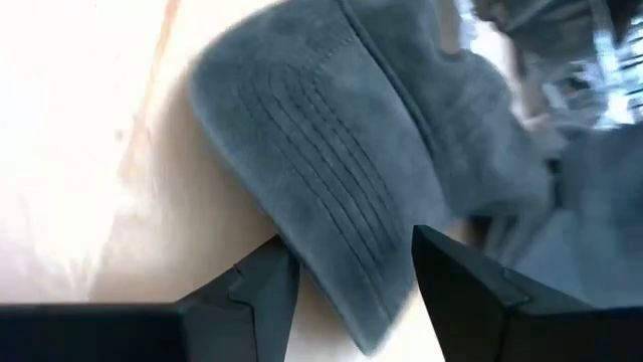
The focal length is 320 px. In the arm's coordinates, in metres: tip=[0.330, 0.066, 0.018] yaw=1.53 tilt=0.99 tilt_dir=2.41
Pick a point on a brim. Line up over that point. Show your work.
Brim: at (332, 160)
Where the gripper would land: (354, 237)
Gap right in the picture ≈ -0.015 m
Gap up in the picture ≈ 0.022 m
Picture right, in the arm's axes = (cos(yaw), sin(yaw)) = (cos(1.53), sin(1.53)) = (0.041, 0.999)
Picture up, in the arm's axes = (-sin(yaw), cos(yaw)) = (-0.999, 0.041)
Move = gap right × picture right + gap up × picture up = -0.015 × (0.041, 0.999) + 0.022 × (-0.999, 0.041) = (-0.023, -0.014) m
Target = tip + move = (0.330, 0.066) + (-0.023, -0.014) = (0.307, 0.052) m
Distance to move = √((-0.023)² + (-0.014)²) = 0.027 m
Lined up to begin with (within 0.02 m)? 0.027 ≥ 0.02, so no
